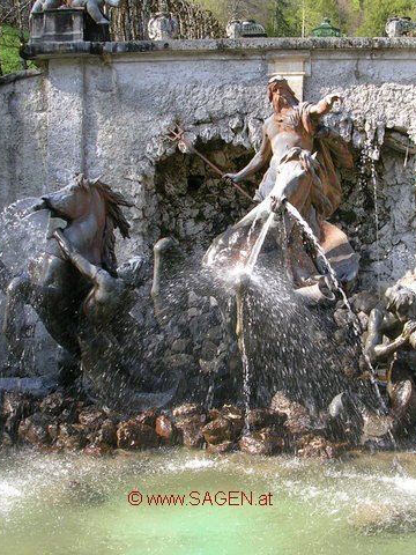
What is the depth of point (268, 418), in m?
4.938
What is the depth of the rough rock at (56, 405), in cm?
510.9
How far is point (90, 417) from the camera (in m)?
4.988
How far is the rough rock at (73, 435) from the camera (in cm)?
475.4
